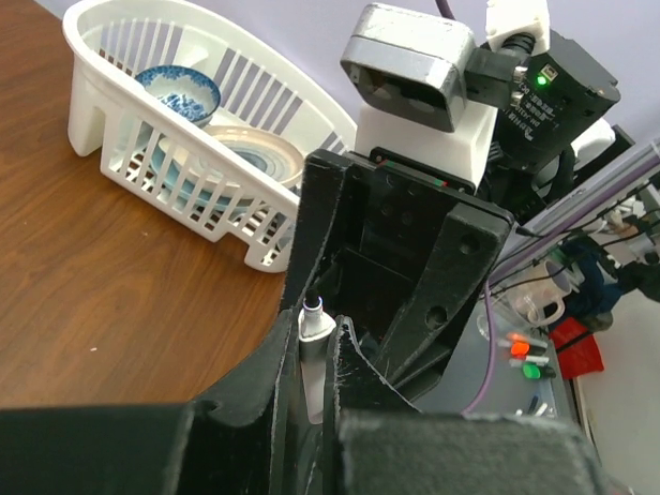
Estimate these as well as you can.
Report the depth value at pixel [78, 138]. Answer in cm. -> It's 51 cm away.
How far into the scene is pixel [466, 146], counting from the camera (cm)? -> Its depth is about 16 cm.
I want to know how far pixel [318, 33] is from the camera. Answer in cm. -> About 66 cm.
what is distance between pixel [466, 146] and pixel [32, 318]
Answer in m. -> Just about 0.42 m.
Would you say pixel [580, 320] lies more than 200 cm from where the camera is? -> No
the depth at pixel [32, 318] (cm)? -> 39 cm.
